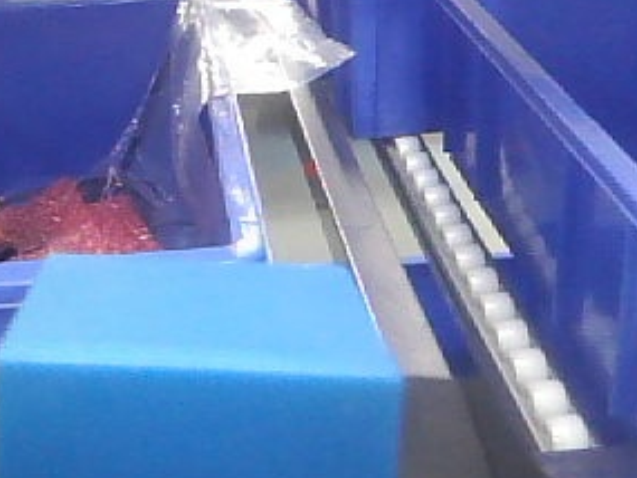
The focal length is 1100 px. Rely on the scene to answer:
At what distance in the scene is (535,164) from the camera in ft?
2.580

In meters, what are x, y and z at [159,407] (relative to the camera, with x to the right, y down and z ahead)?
(-0.012, 0.013, 0.087)

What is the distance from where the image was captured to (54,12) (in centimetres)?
92.7

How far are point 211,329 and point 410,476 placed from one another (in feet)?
0.071

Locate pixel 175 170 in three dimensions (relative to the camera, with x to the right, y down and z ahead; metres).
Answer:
(-0.110, -0.053, 0.850)

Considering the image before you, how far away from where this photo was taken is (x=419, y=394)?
0.353ft

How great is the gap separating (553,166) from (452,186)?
26.8 cm

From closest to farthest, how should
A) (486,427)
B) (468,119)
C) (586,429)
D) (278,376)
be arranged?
(278,376) → (486,427) → (586,429) → (468,119)

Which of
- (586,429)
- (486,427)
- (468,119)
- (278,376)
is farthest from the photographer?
(468,119)

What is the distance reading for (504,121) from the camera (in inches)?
33.23

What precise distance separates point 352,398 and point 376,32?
0.939 metres

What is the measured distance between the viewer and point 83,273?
0.323 feet

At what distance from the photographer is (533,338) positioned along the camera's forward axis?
0.807 meters

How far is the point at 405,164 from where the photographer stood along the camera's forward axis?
1028 mm

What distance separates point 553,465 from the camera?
2.053ft

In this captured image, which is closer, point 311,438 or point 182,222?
point 311,438

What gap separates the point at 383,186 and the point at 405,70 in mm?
108

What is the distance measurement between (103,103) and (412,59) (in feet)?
0.925

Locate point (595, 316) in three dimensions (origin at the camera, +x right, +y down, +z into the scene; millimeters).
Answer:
(163, 46, 697)

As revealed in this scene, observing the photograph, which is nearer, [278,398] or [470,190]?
[278,398]

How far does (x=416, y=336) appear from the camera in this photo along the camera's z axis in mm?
738

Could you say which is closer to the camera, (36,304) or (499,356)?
(36,304)

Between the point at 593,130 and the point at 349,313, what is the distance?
606 millimetres
